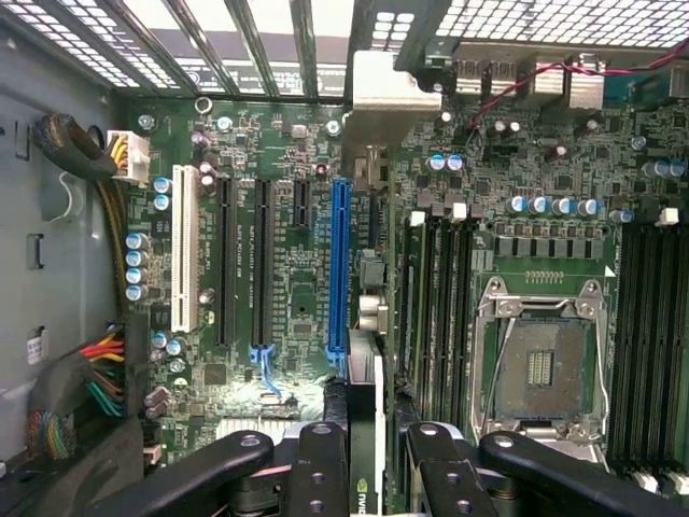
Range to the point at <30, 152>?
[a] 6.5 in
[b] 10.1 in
[a] 6.5 in
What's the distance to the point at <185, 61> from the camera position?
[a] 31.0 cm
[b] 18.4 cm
[b] 18.4 cm
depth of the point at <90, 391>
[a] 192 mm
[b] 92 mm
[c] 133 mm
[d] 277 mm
[a] 192 mm
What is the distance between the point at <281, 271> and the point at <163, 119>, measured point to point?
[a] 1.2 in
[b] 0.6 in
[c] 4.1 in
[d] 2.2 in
[c] 4.1 in
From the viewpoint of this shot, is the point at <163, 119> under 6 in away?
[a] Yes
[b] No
[b] No
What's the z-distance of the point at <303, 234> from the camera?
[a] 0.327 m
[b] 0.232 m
[b] 0.232 m
